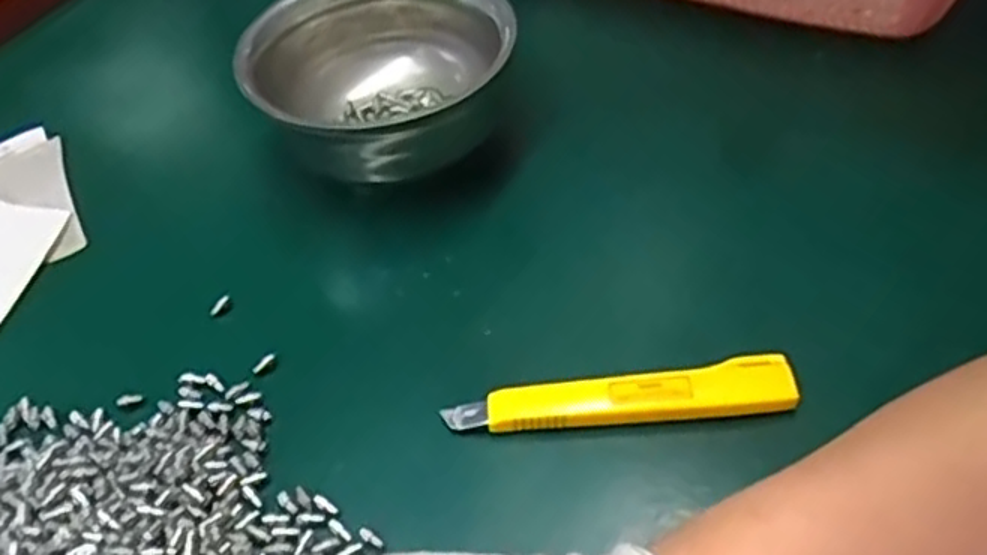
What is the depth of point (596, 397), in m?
0.321
